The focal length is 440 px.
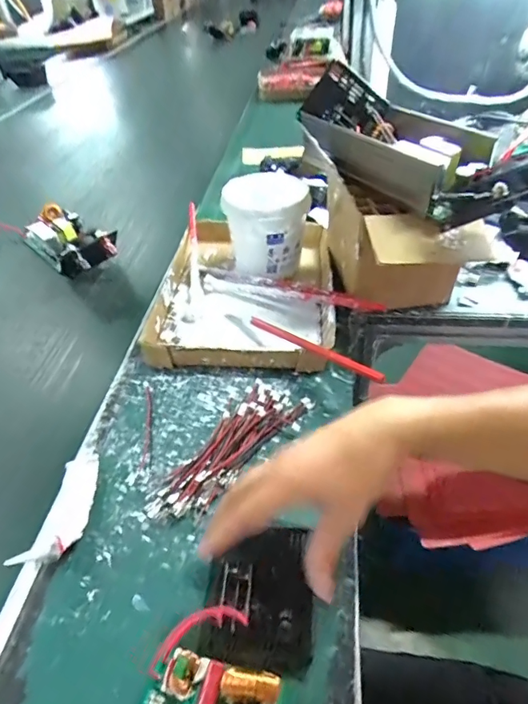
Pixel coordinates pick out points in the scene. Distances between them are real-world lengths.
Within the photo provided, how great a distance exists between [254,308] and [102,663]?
0.431 m

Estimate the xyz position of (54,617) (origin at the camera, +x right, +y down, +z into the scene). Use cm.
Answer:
(-16.8, 21.3, 35.6)

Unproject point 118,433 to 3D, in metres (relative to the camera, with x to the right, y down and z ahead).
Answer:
(-0.159, 0.089, 0.483)

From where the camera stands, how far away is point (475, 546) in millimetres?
782

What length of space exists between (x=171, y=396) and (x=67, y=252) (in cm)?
31.7

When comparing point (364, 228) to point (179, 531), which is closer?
point (179, 531)

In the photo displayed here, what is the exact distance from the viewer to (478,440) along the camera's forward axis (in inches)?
12.66

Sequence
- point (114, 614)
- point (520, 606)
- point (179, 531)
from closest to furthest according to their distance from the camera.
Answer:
point (114, 614)
point (179, 531)
point (520, 606)

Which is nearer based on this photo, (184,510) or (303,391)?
(184,510)

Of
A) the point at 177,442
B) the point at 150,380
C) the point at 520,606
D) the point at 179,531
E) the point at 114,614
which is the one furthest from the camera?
the point at 520,606

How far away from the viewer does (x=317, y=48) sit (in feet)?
5.661

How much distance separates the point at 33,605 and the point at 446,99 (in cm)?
106.5

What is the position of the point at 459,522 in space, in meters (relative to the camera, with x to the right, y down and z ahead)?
(0.371, 0.324, 0.842)

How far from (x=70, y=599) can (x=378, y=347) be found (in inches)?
19.14

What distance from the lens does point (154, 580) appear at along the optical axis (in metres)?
0.372

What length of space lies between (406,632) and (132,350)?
88.1 centimetres

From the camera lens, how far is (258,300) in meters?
0.634

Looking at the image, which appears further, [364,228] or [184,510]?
[364,228]

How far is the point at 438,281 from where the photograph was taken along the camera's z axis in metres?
0.568

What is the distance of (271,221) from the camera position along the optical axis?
59.8 cm

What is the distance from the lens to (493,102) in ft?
2.960

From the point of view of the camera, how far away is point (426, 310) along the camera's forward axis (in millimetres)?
595

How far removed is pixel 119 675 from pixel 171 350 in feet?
1.031
